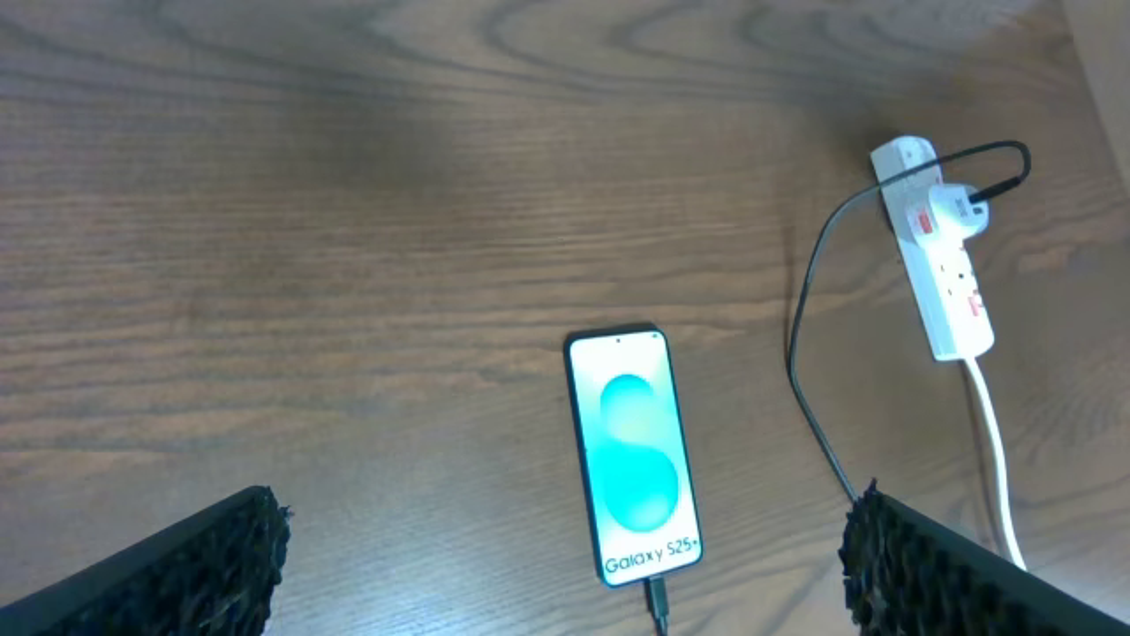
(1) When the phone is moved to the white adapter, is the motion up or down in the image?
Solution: up
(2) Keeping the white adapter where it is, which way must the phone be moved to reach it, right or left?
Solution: right
